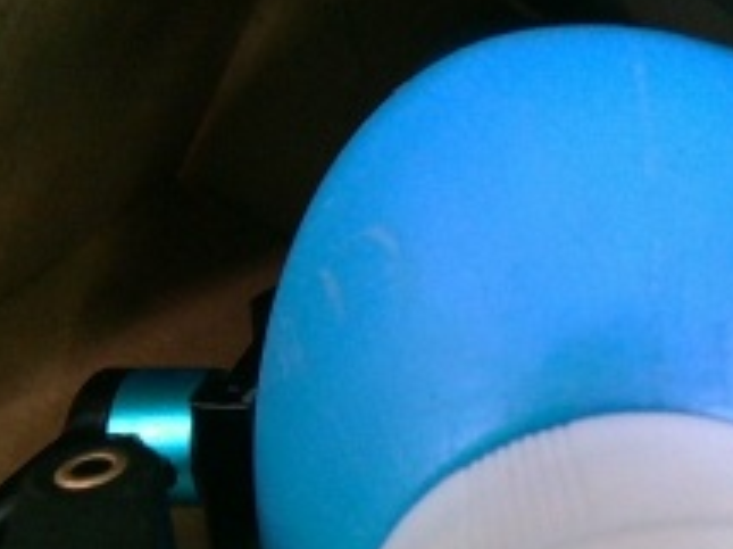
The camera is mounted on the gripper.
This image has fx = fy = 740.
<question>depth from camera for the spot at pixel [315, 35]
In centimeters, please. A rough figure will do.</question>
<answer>I'd estimate 20 centimeters.</answer>
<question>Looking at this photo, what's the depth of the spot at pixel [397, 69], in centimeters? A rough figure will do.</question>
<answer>The spot at pixel [397, 69] sits about 20 centimeters away.</answer>
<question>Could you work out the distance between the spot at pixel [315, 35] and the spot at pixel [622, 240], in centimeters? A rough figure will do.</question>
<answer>Roughly 15 centimeters in a straight line.</answer>
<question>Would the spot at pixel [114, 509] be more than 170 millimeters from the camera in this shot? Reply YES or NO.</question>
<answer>NO</answer>
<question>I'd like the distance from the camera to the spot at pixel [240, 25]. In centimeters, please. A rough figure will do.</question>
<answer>Roughly 20 centimeters.</answer>
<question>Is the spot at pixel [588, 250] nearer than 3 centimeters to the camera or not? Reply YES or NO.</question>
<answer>NO</answer>
